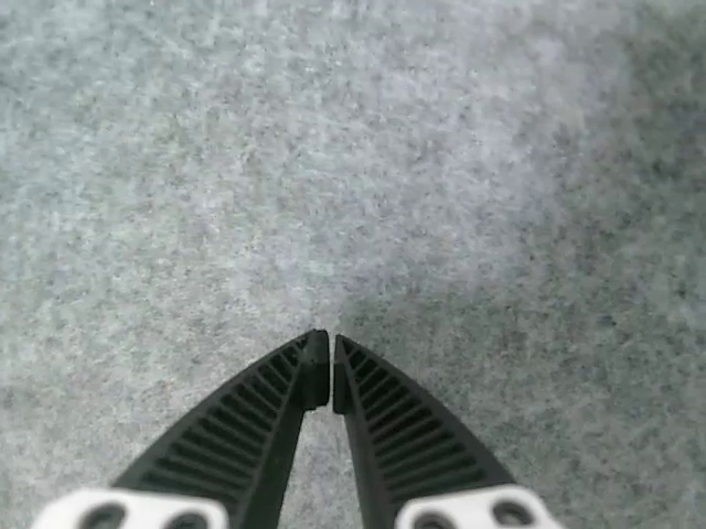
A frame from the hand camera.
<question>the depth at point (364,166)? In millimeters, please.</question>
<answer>142 mm</answer>
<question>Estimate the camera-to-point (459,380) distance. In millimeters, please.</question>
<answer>133 mm</answer>
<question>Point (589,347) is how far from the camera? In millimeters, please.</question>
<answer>130 mm</answer>
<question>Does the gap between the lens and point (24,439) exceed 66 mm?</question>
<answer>yes</answer>
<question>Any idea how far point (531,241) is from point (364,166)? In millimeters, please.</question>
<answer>50 mm</answer>
